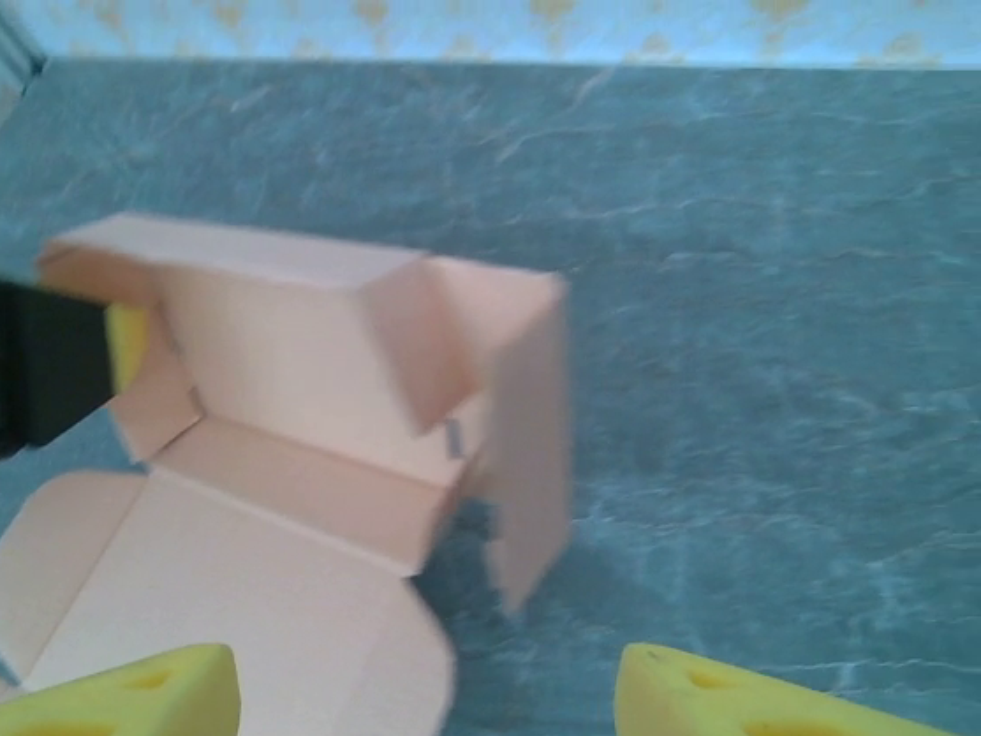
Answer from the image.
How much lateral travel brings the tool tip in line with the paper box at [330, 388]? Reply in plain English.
In the left-right direction, the paper box is displaced from the claw by 3.5 cm to the left.
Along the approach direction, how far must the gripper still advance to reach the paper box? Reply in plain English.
In the pointing direction, the distance still to close between the jaws and the paper box is 16.4 cm.
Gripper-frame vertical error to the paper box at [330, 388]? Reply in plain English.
The up/down move of the end effector in its own frame that lines it up with the paper box at [330, 388] is 2.9 cm down.
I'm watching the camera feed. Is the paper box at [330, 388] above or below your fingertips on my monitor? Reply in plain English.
In the image, the paper box at [330, 388] is above the fingertips.
